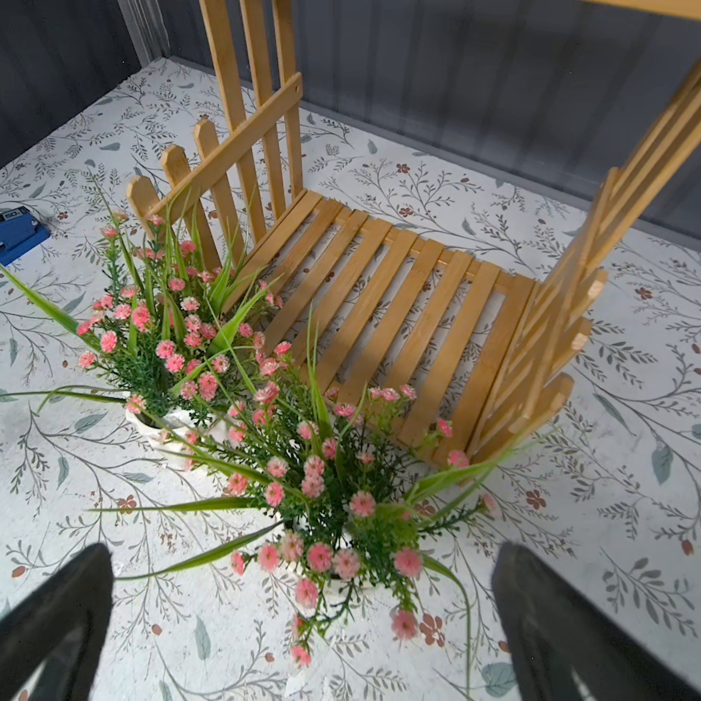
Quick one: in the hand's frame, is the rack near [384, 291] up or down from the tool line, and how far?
4.9cm down
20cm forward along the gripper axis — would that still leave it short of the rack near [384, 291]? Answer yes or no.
Yes
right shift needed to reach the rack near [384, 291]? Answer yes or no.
Yes
